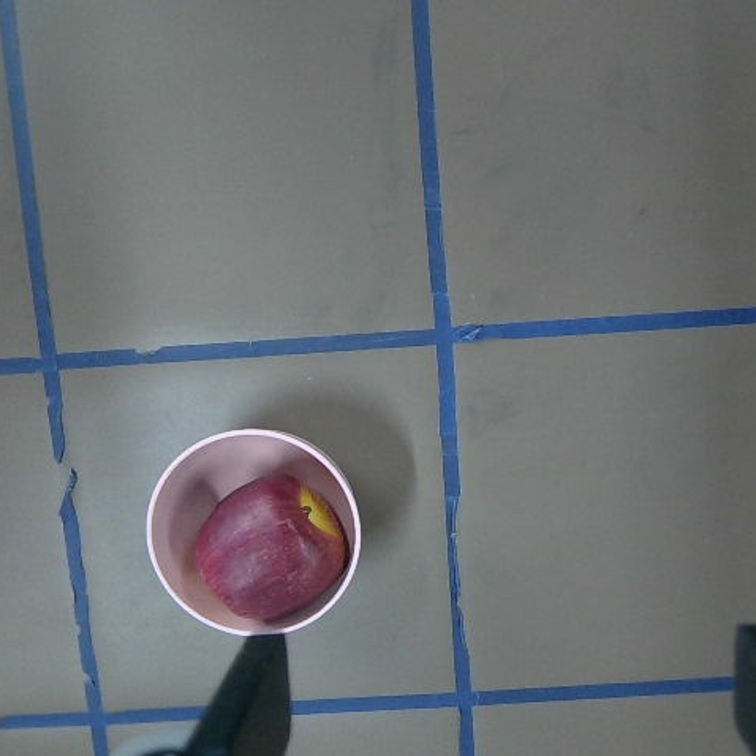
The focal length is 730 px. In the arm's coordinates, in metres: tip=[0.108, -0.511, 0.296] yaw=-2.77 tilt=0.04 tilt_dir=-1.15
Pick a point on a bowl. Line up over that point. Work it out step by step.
Bowl: at (222, 462)
Where the gripper would land: (477, 442)
Error right in the image ≈ -0.156 m
Error up in the image ≈ -0.008 m
Image right, in the arm's axes = (cos(yaw), sin(yaw)) = (cos(-2.77), sin(-2.77)) = (-0.932, -0.363)
Image up, in the arm's axes = (-sin(yaw), cos(yaw)) = (0.363, -0.932)
Move = error right × image right + error up × image up = -0.156 × (-0.932, -0.363) + (-0.008) × (0.363, -0.932) = (0.142, 0.064) m
Target = tip + move = (0.108, -0.511) + (0.142, 0.064) = (0.250, -0.447) m
Length of the move = √(0.142² + 0.064²) = 0.156 m
Lined up to begin with (within 0.02 m)? 0.156 ≥ 0.02, so no
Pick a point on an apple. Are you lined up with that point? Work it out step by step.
Apple: at (271, 544)
Where the gripper would land: (477, 442)
Error right in the image ≈ -0.114 m
Error up in the image ≈ -0.044 m
Image right, in the arm's axes = (cos(yaw), sin(yaw)) = (cos(-2.77), sin(-2.77)) = (-0.932, -0.363)
Image up, in the arm's axes = (-sin(yaw), cos(yaw)) = (0.363, -0.932)
Move = error right × image right + error up × image up = -0.114 × (-0.932, -0.363) + (-0.044) × (0.363, -0.932) = (0.090, 0.082) m
Target = tip + move = (0.108, -0.511) + (0.090, 0.082) = (0.198, -0.429) m
Length of the move = √(0.090² + 0.082²) = 0.122 m
Lined up (within 0.02 m)? 0.122 ≥ 0.02, so no
